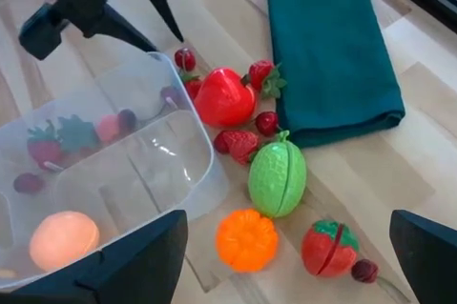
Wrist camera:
Which is smaller in real life, the red strawberry at 241,139 or the big red fruit at 330,246? -> the red strawberry
In relation to the big red fruit at 330,246, is the red strawberry at 241,139 right or left in the image? -> left
Looking at the gripper camera image, is the lime-green fruit at 277,174 wider than 3 centimeters? Yes or no? -> yes
Relative to the big red fruit at 330,246, how far left/right, up/down and forward/back is the lime-green fruit at 277,174, using the camera's directions? -> left: 4.0 centimeters, up: 5.4 centimeters, forward: 2.2 centimeters
